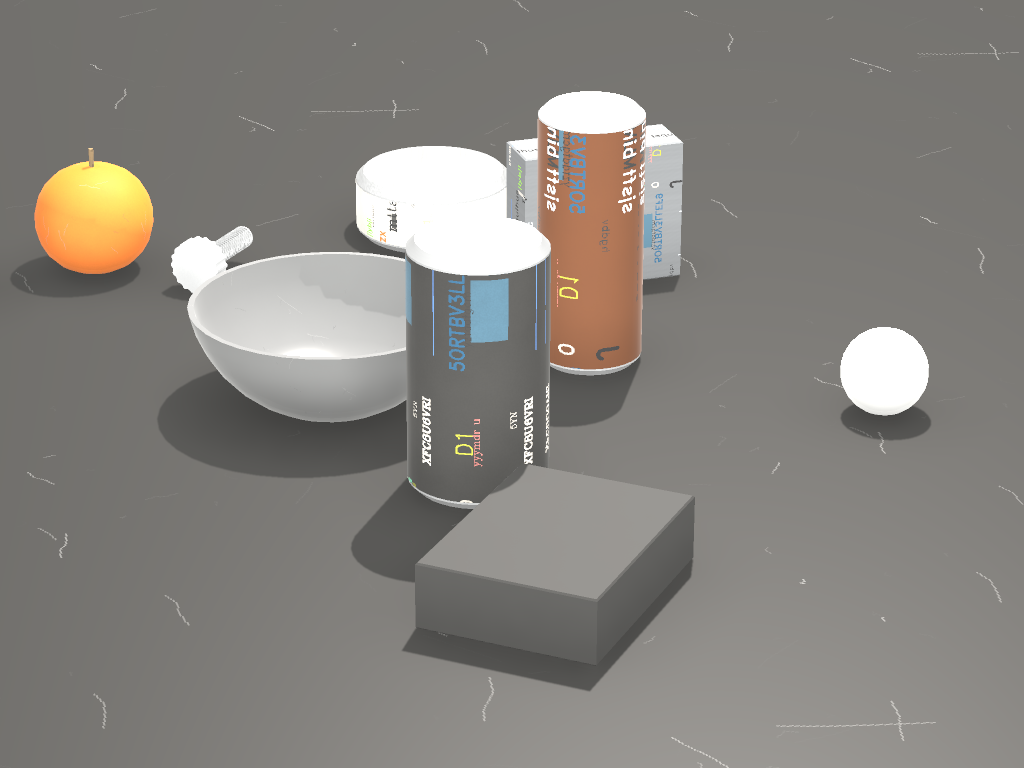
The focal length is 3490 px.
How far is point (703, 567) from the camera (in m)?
1.549
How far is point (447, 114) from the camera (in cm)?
210.6
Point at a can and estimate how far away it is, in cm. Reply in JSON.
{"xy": [476, 355], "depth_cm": 156.8}
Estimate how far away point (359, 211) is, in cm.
191.0
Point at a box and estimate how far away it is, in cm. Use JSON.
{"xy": [555, 563], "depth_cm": 148.2}
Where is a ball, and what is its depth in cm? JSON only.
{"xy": [884, 371], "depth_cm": 167.5}
